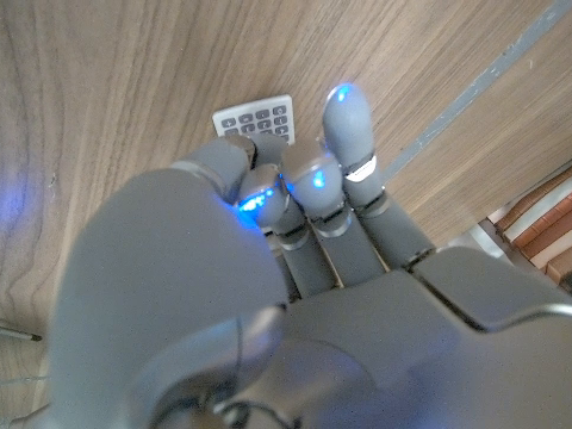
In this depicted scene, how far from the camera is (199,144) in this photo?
0.666 ft

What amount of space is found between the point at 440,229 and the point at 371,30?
337 mm

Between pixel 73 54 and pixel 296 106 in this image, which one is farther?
pixel 296 106

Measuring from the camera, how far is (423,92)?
220 mm

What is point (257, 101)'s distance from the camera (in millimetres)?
188

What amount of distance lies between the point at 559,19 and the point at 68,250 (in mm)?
446

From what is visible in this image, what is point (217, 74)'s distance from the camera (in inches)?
6.71

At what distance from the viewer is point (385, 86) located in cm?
20.7

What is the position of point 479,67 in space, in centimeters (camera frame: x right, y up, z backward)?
(15.8, 11.0, -21.7)

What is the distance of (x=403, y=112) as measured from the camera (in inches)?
9.08

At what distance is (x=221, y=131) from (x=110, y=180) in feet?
0.307

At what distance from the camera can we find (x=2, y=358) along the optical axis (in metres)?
0.361

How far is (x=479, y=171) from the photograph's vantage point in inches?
12.84

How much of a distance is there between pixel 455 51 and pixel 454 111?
58mm

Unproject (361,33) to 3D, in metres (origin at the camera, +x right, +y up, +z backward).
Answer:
(0.049, 0.108, -0.175)

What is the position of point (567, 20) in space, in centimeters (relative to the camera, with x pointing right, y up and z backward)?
(21.8, 13.7, -20.6)

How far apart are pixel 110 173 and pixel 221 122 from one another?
3.63 inches

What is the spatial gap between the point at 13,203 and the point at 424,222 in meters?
0.448

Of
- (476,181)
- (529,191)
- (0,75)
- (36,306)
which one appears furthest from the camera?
(529,191)

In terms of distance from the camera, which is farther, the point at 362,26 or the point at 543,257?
the point at 543,257

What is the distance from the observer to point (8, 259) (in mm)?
237

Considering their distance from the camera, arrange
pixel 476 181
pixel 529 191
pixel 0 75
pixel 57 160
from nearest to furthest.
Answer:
pixel 0 75, pixel 57 160, pixel 476 181, pixel 529 191
